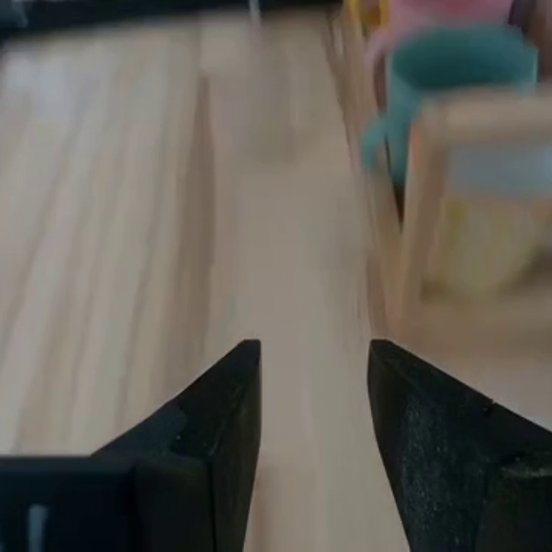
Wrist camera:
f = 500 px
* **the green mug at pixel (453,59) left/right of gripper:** right
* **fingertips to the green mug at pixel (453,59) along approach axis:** 0.282 meters
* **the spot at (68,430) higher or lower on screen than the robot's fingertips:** lower
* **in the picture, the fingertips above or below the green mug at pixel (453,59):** below
